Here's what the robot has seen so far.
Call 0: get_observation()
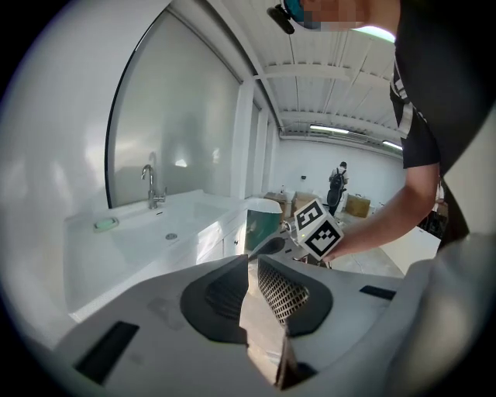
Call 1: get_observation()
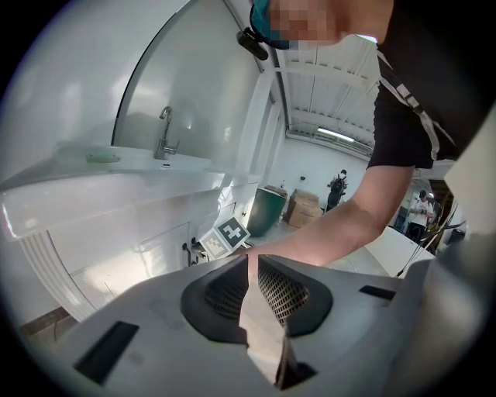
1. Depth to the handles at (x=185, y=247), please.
0.304 metres.
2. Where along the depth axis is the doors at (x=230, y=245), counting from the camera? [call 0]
0.691 metres.
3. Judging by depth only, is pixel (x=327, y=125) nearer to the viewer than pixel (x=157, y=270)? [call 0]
No.
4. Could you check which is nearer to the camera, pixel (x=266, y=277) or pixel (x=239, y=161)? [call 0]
Pixel (x=266, y=277).
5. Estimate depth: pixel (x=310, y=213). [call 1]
1.932 metres.
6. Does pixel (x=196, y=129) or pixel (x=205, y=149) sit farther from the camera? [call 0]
Pixel (x=205, y=149).
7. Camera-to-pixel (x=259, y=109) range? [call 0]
2.267 metres.
